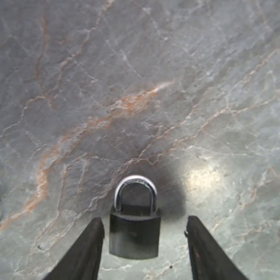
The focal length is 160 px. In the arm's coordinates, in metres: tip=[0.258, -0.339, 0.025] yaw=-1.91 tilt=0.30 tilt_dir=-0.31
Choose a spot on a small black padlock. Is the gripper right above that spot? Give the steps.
Small black padlock: pixel (134, 233)
Where the gripper would land: (141, 229)
Offset right in the image ≈ -0.004 m
Offset up in the image ≈ -0.001 m
Image right, in the arm's axes = (cos(yaw), sin(yaw)) = (cos(-1.91), sin(-1.91)) = (-0.333, -0.943)
Image up, in the arm's axes = (-sin(yaw), cos(yaw)) = (0.943, -0.333)
Move = offset right * image right + offset up * image up = -0.004 * (-0.333, -0.943) + (-0.001) * (0.943, -0.333) = (0.000, 0.004) m
Target = tip + move = (0.258, -0.339) + (0.000, 0.004) = (0.258, -0.335) m
Length of the move = sqrt(0.000^2 + 0.004^2) = 0.004 m
Lined up (within 0.02 m)? 0.004 < 0.02, so yes
